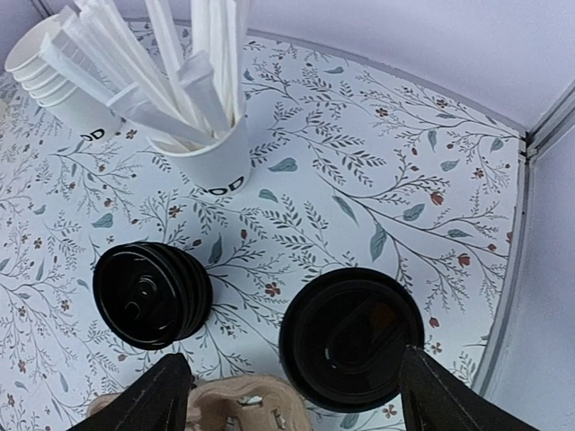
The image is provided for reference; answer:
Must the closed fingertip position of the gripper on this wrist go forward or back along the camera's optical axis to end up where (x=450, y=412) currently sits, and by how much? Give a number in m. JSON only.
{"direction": "back", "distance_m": 0.036}

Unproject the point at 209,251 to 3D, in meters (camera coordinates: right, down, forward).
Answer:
(-0.080, 0.039, 0.303)

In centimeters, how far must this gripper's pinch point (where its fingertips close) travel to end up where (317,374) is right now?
7.2

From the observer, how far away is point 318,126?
0.351 meters

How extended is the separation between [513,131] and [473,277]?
0.749 ft

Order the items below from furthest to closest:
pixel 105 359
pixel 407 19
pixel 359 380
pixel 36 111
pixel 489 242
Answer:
pixel 36 111, pixel 407 19, pixel 489 242, pixel 105 359, pixel 359 380

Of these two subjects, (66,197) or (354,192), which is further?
(66,197)

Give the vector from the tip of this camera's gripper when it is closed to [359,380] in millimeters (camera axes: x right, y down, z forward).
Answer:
(38, 41, 57)

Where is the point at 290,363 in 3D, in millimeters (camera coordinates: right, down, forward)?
(1, 86, 162)

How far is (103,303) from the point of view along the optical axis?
0.718 ft

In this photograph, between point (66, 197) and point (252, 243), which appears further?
point (66, 197)

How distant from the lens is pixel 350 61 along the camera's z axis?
15.37 inches

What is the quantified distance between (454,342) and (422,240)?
0.364 feet

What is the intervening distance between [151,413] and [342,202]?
10.80 inches

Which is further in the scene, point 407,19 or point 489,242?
point 407,19

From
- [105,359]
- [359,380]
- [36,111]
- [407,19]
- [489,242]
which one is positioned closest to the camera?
[359,380]

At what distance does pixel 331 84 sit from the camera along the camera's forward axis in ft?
1.232

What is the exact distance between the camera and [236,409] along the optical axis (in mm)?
243

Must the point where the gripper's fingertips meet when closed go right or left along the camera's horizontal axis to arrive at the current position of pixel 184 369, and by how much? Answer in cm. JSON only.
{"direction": "left", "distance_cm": 3.8}

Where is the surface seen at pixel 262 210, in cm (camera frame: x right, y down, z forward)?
(-2.7, -0.3, 31.6)

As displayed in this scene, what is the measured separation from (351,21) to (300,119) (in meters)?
0.174

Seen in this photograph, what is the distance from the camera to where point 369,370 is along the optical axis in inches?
5.93

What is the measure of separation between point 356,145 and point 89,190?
339 millimetres

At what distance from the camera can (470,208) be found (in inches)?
11.96

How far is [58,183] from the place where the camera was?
1.142 ft

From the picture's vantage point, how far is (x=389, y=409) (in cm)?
23.7

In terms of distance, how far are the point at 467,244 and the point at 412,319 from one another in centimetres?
18.5
